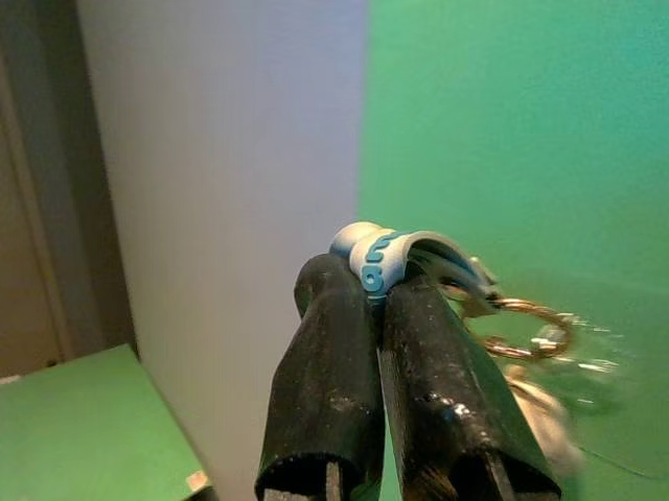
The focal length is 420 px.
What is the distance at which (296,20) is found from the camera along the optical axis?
0.279 m

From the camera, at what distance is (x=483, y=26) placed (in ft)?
0.551

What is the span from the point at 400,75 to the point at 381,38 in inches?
0.98

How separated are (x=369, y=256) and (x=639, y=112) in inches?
4.09

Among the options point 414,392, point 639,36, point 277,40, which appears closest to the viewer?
point 414,392

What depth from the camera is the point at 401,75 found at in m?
0.212

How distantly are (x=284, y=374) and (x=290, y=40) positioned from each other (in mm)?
275

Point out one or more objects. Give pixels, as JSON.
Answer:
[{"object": "keys", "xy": [523, 344]}]

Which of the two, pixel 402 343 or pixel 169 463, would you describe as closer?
pixel 402 343

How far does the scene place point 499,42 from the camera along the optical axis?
0.164 metres

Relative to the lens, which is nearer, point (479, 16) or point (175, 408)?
point (479, 16)

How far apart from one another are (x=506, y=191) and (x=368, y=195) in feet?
0.309

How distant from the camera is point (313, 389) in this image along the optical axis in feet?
0.196

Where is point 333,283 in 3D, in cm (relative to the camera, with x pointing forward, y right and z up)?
(8.3, 0.0, -0.8)

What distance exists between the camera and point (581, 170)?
0.145 m

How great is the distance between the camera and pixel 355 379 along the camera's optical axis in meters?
0.061

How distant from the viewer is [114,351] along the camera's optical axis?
932mm

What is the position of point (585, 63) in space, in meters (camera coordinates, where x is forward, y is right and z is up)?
(0.139, 0.083, 0.060)
